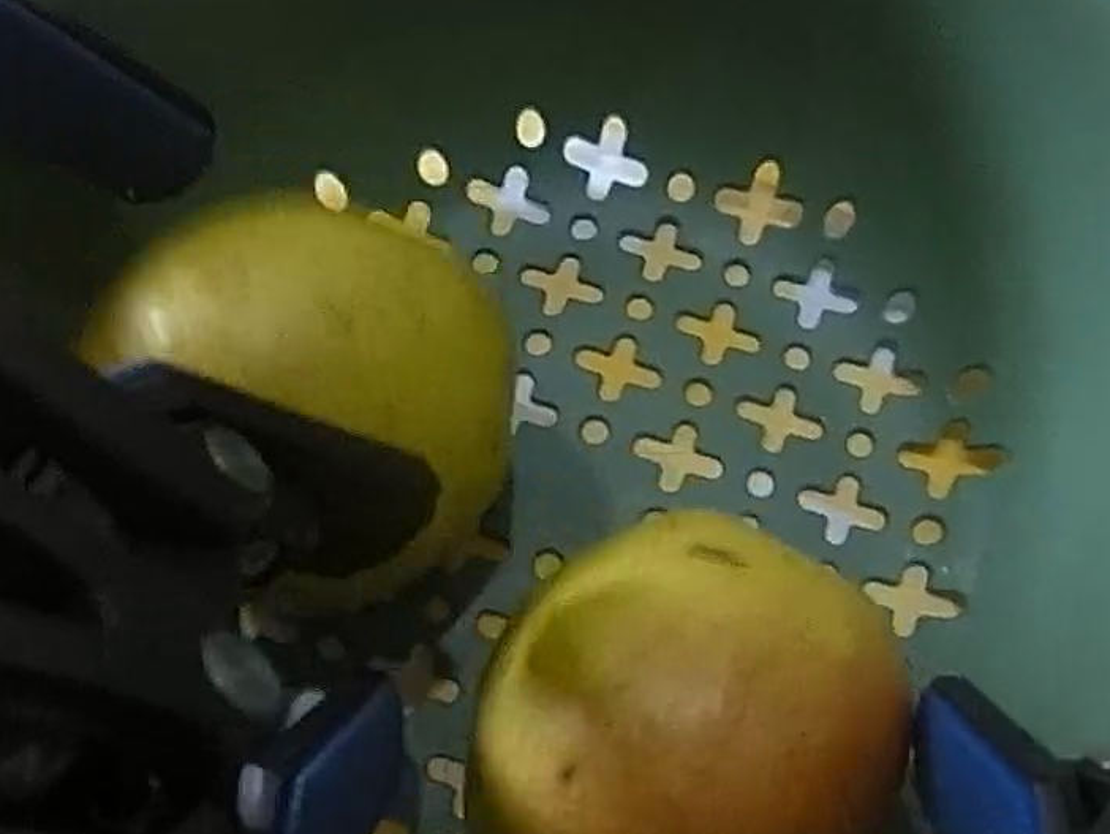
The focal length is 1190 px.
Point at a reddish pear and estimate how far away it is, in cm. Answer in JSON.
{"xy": [690, 761], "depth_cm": 12.3}
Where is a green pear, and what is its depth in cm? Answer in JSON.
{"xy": [302, 334], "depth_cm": 15.9}
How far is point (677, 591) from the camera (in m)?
0.133
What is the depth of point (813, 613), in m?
0.135
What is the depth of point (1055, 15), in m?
0.173
